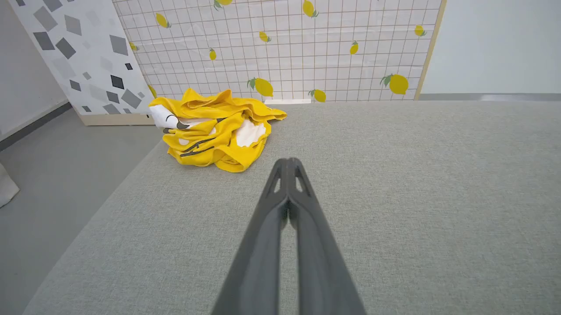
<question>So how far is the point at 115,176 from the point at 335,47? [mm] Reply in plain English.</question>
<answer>I'd say 1063 millimetres.</answer>
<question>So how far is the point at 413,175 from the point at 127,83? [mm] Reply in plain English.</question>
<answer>I'd say 1257 millimetres.</answer>
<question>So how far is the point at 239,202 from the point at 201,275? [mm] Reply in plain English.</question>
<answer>I'd say 87 millimetres.</answer>
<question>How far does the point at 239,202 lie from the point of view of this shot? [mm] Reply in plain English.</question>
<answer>The depth is 266 millimetres.</answer>
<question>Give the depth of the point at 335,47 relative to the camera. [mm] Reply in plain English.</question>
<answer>Roughly 845 millimetres from the viewpoint.</answer>
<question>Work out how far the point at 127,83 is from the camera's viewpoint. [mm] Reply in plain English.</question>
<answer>That's 1036 millimetres.</answer>
